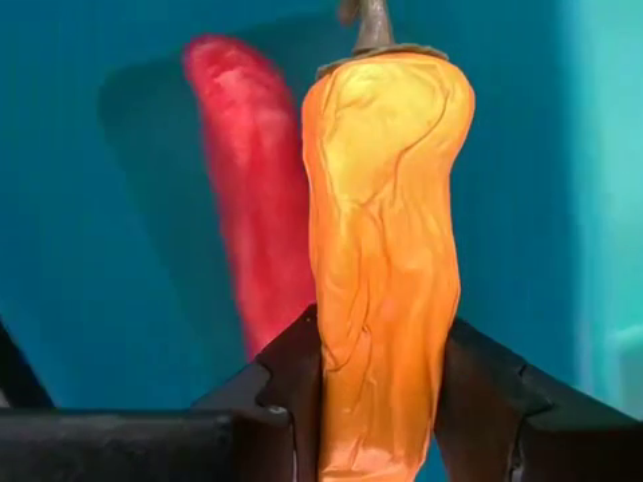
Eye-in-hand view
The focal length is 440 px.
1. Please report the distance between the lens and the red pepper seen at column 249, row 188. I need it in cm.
13.8
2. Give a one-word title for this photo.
Peppers
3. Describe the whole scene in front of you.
A wrinkled orange object that looks like a long pepper with a stem is held up close between your dark gripper fingers. Behind it, a blurry red elongated object lies on a blue surface. A lighter teal area runs along the right side.
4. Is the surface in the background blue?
Yes, most of the background surface is blue.
